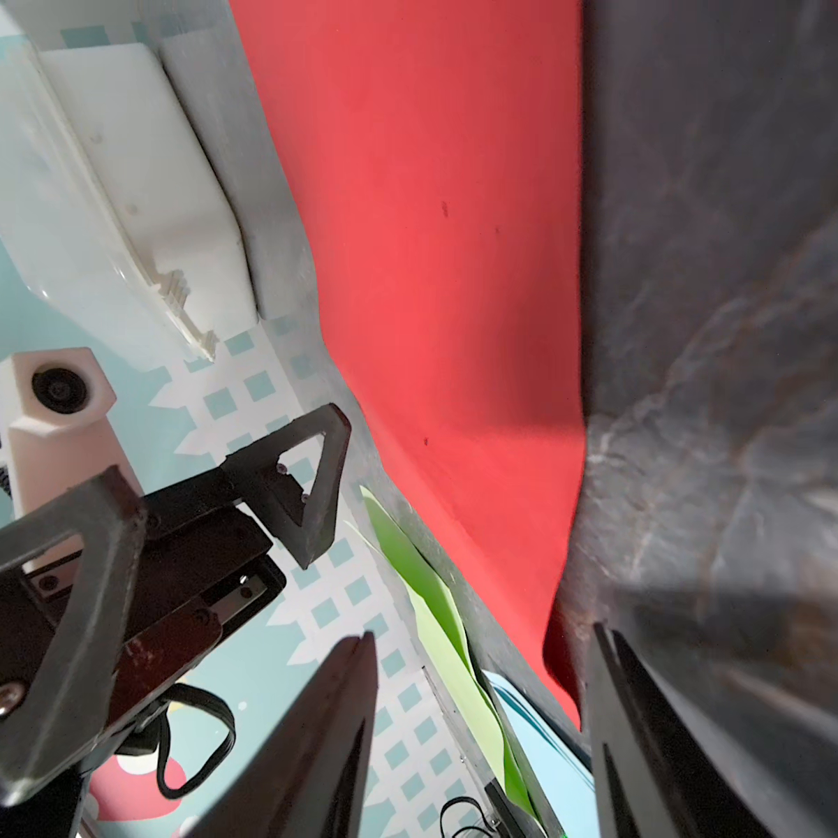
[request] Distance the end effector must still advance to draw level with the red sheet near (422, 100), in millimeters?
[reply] 26 millimeters
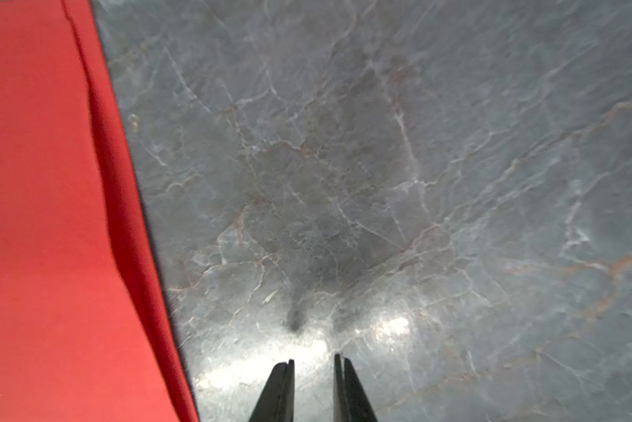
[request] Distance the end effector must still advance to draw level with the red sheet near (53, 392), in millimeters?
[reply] 18 millimeters
